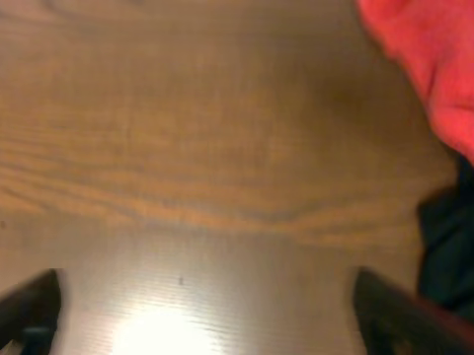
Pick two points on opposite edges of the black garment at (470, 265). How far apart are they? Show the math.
True size ≈ 12.2 cm
Edges: (470, 166), (470, 320)
Size in pixels = 320 − 166 = 154 px
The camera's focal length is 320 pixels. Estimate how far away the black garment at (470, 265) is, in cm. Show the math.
Depth = focal length × true size ÷ size in pixels = 320 × 12.2 ÷ 154 = 25.4 cm
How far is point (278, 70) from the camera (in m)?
0.310
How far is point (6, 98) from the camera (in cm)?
36.1
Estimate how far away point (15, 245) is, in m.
0.337
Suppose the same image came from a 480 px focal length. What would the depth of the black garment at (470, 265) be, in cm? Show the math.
Depth = focal length × true size ÷ size in pixels = 480 × 12.2 ÷ 154 = 38.0 cm
